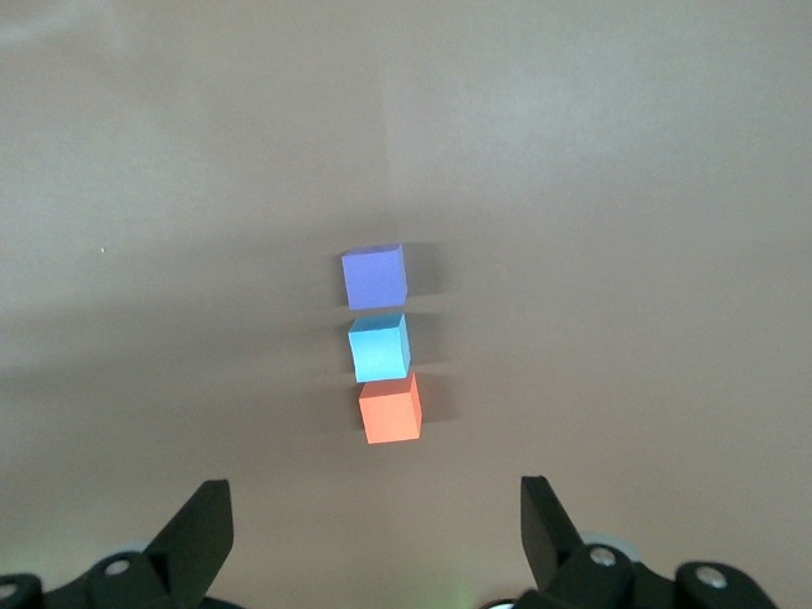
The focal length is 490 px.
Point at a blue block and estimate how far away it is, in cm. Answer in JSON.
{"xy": [378, 339], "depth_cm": 55.3}
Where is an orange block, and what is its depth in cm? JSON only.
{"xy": [390, 402], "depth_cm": 57.8}
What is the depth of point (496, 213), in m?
0.562
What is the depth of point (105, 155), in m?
0.578
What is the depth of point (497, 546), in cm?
69.0
